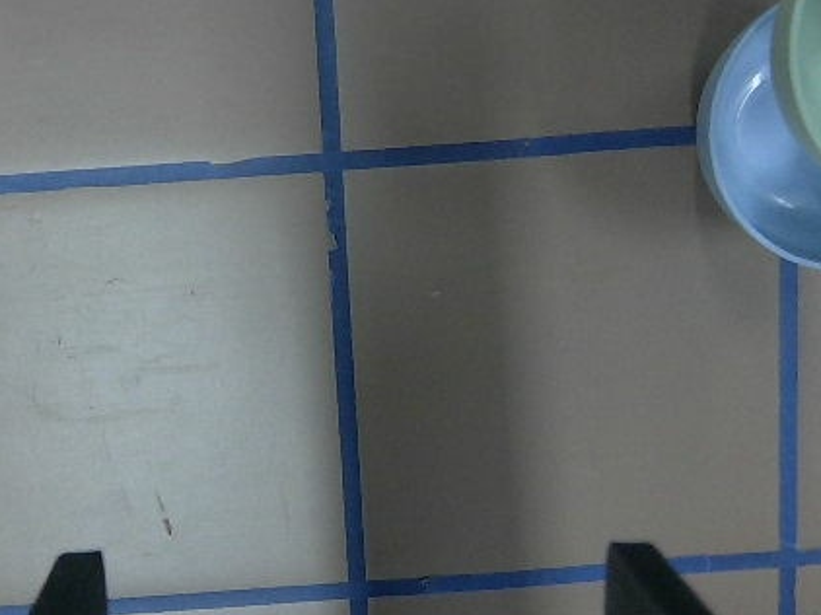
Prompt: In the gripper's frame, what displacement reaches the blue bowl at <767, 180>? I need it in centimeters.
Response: Move 23cm to the right, 6cm up and 30cm forward.

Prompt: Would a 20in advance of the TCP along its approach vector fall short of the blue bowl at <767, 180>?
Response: no

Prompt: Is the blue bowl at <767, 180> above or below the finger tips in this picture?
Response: In the picture, the blue bowl at <767, 180> is above the finger tips.

